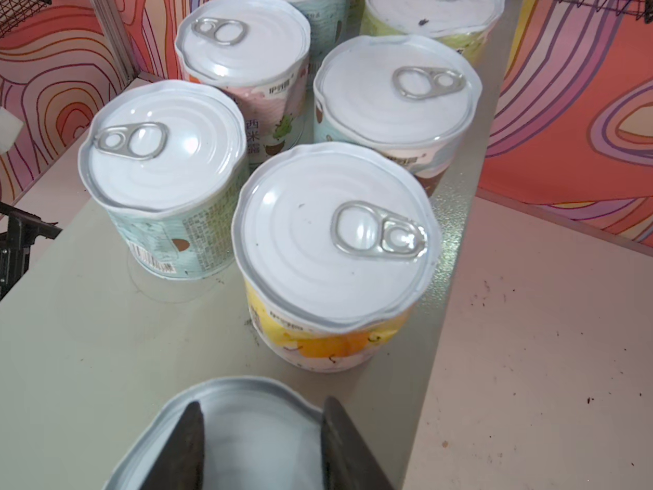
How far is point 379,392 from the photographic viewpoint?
0.554 ft

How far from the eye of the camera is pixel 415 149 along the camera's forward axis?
156 mm

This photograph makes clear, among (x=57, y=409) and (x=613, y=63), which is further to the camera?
(x=613, y=63)

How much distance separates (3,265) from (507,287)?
0.64 meters

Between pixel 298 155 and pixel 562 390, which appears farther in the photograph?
pixel 562 390

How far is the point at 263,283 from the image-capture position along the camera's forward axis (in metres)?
0.12

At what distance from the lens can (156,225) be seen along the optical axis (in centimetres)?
13.2

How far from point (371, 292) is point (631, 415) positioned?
0.58 meters

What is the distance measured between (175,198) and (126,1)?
2.544 feet

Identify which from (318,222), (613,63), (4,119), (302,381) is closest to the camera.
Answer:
(318,222)

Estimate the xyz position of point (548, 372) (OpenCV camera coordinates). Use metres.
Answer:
(0.288, 0.157, 0.555)

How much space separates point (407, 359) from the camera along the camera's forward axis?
177 mm

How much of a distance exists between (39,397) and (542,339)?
0.61 meters

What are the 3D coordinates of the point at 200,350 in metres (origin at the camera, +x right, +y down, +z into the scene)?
(-0.062, 0.048, 0.165)

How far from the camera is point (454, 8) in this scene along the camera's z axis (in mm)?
204

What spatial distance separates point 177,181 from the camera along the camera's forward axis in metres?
0.14

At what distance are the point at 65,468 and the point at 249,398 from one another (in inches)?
4.24

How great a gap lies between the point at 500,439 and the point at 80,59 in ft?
3.14

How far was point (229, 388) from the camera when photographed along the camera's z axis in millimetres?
99

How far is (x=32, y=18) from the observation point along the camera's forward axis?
20.53 inches

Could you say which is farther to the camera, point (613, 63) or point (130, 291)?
point (613, 63)

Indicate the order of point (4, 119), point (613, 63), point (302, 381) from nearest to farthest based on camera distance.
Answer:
point (302, 381) → point (4, 119) → point (613, 63)

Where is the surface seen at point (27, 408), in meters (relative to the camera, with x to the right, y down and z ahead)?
(-0.137, 0.071, 0.142)
